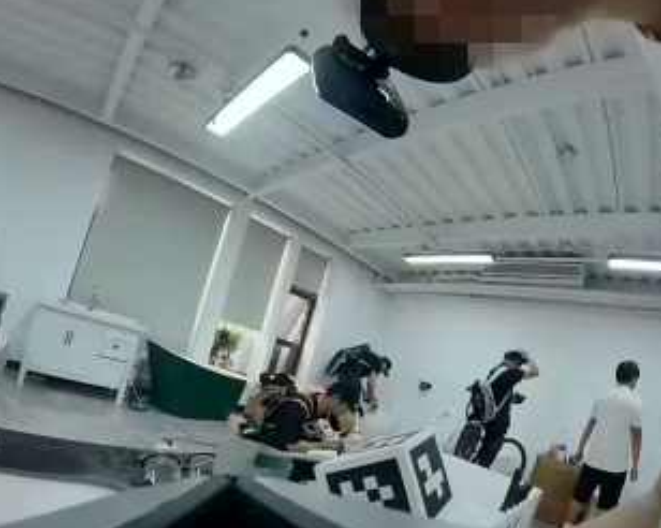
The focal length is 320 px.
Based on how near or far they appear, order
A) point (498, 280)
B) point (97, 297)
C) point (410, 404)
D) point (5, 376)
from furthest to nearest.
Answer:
point (410, 404), point (498, 280), point (97, 297), point (5, 376)

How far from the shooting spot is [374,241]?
4.69m

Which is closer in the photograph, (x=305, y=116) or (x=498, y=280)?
(x=305, y=116)

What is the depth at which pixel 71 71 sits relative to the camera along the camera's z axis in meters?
2.22

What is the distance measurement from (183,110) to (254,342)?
2972 mm

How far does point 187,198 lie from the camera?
11.817 ft

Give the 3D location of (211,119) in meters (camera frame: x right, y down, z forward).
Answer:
(-0.895, -1.211, 2.455)

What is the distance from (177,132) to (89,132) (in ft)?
3.12

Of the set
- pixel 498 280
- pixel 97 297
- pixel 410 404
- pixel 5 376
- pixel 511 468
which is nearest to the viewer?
pixel 5 376

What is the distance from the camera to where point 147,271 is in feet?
10.47

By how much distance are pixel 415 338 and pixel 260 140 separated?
366.9cm

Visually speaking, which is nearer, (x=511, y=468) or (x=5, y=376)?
(x=5, y=376)

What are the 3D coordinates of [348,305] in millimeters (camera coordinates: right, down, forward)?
(292, 637, 5090)

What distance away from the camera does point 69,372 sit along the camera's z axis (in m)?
2.04

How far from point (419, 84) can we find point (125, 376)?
3356 millimetres

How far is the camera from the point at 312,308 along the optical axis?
15.980ft

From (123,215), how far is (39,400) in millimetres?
2111

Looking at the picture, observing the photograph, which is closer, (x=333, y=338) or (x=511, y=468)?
(x=511, y=468)

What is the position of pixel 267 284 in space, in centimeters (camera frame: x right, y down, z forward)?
(-85.2, 26.8, 438.6)

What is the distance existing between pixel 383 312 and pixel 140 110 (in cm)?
456.4

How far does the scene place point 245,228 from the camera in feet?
13.58

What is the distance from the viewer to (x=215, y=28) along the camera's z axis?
1.94 meters

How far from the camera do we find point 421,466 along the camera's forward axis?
194 millimetres
